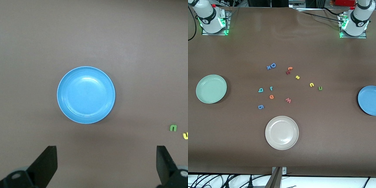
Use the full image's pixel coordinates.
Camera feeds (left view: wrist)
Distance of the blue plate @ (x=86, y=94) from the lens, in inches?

23.5 in

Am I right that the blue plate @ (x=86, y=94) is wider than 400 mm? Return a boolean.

False

